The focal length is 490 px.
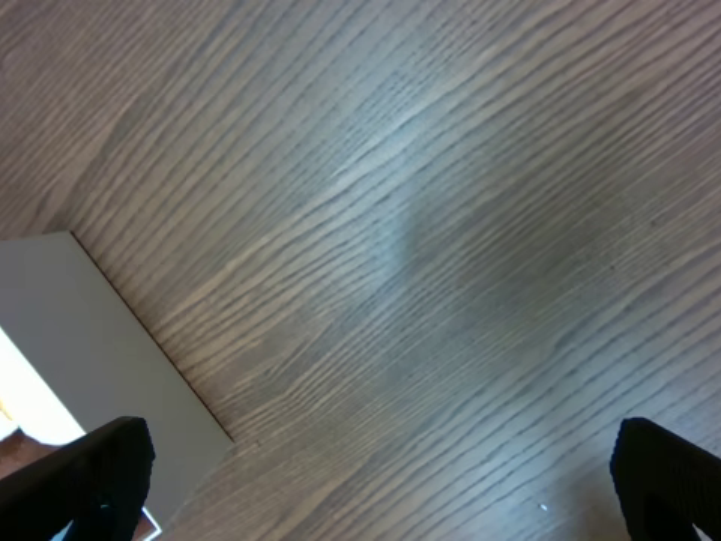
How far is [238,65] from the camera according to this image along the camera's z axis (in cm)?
30.2

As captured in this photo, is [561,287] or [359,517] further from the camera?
[359,517]

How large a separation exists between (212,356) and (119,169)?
142 millimetres

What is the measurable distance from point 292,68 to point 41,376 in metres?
0.225

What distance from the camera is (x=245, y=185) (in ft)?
1.036

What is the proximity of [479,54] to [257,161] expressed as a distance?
14.8 cm

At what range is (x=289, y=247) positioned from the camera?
0.319 m

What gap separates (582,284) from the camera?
0.289m

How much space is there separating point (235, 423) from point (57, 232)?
180mm

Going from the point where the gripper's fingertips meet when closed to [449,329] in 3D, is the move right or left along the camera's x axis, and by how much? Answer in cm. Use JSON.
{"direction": "right", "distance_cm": 5.5}

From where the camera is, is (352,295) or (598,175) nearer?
(598,175)

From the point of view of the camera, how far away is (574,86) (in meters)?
0.268

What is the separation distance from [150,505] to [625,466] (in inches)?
10.87

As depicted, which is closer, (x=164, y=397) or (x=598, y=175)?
(x=598, y=175)

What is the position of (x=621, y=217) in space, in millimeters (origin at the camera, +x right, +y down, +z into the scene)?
(151, -31, 277)

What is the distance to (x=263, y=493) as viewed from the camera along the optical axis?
361mm

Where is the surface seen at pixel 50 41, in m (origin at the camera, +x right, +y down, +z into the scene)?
(-0.203, -0.150, 0.321)

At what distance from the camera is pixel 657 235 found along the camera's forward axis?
275mm

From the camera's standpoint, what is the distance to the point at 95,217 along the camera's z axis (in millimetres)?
341

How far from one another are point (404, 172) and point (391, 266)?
5.9 cm

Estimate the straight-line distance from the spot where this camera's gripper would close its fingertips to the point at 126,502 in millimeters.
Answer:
46

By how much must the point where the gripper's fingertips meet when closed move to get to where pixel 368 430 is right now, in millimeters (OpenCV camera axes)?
(3, 75, 240)

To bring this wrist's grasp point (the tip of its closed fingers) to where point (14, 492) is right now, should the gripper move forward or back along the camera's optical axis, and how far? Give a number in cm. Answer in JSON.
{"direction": "back", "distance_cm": 2.8}

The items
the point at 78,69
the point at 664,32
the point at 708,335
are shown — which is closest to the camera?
the point at 664,32

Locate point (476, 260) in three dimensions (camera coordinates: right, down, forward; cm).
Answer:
(7.2, -0.6, 29.8)

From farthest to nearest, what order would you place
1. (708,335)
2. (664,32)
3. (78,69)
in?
(78,69), (708,335), (664,32)

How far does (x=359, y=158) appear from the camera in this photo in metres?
0.299
